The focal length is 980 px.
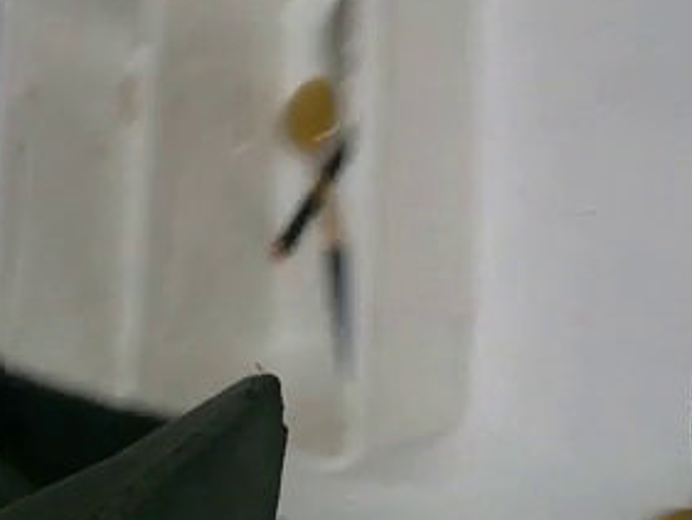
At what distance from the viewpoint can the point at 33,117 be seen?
1.997ft

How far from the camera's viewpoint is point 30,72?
60.9 cm

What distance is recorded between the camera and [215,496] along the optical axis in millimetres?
119

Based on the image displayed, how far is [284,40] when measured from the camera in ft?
1.842

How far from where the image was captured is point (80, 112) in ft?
2.071

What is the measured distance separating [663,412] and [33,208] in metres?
0.387

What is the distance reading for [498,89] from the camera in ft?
1.551

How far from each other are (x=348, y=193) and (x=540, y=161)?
0.373 feet

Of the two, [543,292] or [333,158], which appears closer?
[543,292]

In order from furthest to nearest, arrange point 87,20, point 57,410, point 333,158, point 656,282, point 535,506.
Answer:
point 87,20 > point 333,158 > point 535,506 > point 656,282 > point 57,410

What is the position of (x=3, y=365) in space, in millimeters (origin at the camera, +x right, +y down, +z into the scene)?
(-106, 33, 329)

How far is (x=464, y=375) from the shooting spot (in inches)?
18.36

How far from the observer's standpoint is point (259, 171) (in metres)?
0.547

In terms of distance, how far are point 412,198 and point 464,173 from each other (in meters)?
0.050

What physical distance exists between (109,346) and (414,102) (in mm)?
295

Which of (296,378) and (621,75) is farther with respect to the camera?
(296,378)

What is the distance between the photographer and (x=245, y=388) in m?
0.139

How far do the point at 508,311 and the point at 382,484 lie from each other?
0.368 ft

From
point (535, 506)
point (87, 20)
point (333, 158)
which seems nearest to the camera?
point (535, 506)

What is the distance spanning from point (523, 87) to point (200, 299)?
0.194 m

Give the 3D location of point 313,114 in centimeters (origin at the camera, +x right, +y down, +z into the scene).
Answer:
(-1.6, -7.8, 53.7)

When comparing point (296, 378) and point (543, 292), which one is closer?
point (543, 292)

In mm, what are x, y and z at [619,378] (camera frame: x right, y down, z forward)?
(119, 52, 414)
